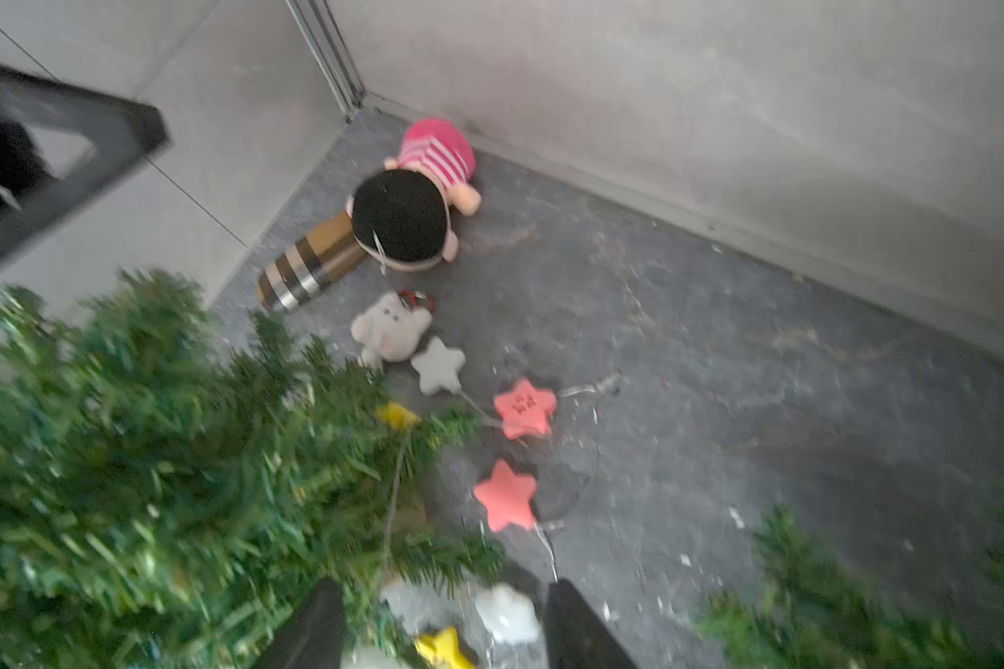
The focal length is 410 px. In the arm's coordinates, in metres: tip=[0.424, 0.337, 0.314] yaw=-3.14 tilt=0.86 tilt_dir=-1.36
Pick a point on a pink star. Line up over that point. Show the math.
Pink star: pixel (504, 492)
Where the gripper would land: (528, 552)
Error right in the picture ~ -0.019 m
Error up in the picture ~ 0.047 m
Picture right, in the arm's axes = (cos(yaw), sin(yaw)) = (cos(-3.14), sin(-3.14)) = (-1.000, -0.002)
Picture up, in the arm's axes = (-sin(yaw), cos(yaw)) = (0.002, -1.000)
Move = error right * picture right + error up * picture up = -0.019 * (-1.000, -0.002) + 0.047 * (0.002, -1.000) = (0.019, -0.047) m
New position = tip + move = (0.424, 0.337) + (0.019, -0.047) = (0.443, 0.290) m
Distance to move = sqrt(0.019**2 + (-0.047)**2) = 0.051 m
Lined up already (within 0.02 m)? 0.051 >= 0.02, so no
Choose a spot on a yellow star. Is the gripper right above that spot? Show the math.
Yellow star: pixel (456, 663)
Where the gripper would land: (528, 552)
Error right in the picture ~ -0.064 m
Error up in the picture ~ -0.081 m
Picture right, in the arm's axes = (cos(yaw), sin(yaw)) = (cos(-3.14), sin(-3.14)) = (-1.000, -0.002)
Picture up, in the arm's axes = (-sin(yaw), cos(yaw)) = (0.002, -1.000)
Move = error right * picture right + error up * picture up = -0.064 * (-1.000, -0.002) + (-0.081) * (0.002, -1.000) = (0.064, 0.081) m
New position = tip + move = (0.424, 0.337) + (0.064, 0.081) = (0.488, 0.418) m
Distance to move = sqrt(0.064**2 + 0.081**2) = 0.103 m
Lined up (within 0.02 m)? 0.103 >= 0.02, so no
